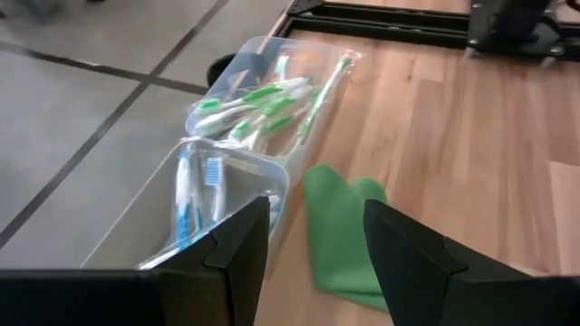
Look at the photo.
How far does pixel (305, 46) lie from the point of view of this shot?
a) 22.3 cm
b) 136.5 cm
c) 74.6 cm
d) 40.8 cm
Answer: d
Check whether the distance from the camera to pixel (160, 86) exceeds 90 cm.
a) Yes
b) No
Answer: a
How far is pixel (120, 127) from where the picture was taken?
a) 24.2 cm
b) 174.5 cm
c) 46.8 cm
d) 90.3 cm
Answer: b
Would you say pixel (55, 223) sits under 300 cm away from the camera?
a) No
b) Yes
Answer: b
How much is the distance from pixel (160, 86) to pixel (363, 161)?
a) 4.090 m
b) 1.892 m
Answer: b
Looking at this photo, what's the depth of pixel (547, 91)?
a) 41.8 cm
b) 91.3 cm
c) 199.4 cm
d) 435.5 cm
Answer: a
